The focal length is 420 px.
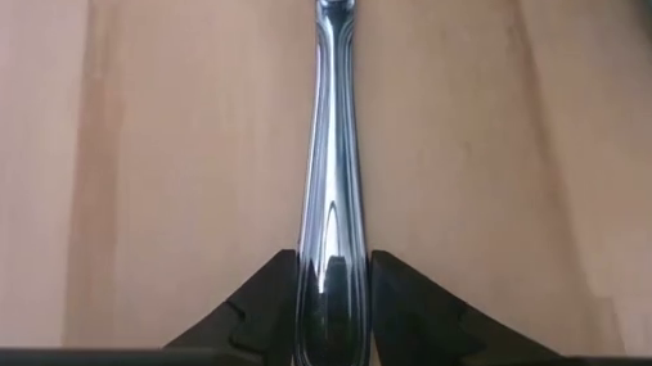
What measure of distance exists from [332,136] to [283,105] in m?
0.017

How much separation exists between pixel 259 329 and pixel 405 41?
0.091 metres

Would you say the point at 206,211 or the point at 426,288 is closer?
the point at 426,288

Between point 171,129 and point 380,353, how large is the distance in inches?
3.12

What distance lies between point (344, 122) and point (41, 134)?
87mm

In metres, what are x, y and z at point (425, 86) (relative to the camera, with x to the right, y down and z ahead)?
(0.027, -0.027, 0.118)

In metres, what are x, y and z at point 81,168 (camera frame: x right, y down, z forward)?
(-0.069, -0.004, 0.113)

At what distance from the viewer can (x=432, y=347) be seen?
0.221 ft

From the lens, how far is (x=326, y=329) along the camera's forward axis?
0.097 metres

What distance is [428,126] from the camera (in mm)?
115

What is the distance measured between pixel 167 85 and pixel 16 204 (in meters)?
0.055

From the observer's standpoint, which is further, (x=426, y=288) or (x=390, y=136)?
(x=390, y=136)

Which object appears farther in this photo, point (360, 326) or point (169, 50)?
point (169, 50)

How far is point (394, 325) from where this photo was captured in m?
0.084

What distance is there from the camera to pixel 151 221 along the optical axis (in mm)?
107

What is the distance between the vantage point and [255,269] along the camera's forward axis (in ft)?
0.341

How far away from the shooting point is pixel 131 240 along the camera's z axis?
0.347 feet

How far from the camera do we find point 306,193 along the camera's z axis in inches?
4.16

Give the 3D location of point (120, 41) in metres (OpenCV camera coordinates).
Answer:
(-0.062, -0.043, 0.122)

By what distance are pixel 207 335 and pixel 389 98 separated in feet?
0.262

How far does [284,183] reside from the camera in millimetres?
108
